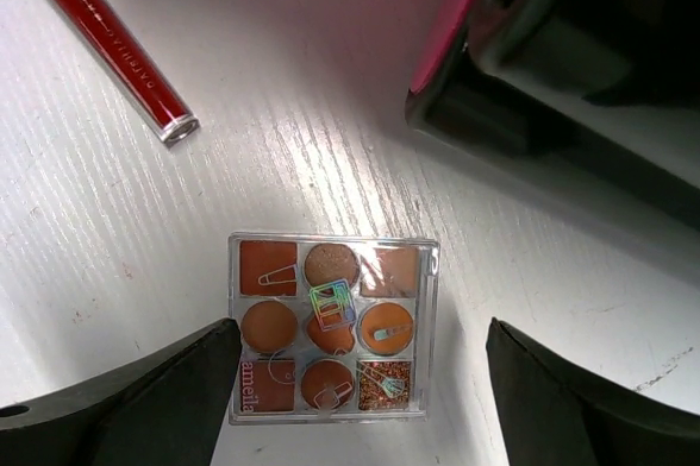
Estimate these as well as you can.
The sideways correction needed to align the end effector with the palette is 1.0 centimeters to the left.
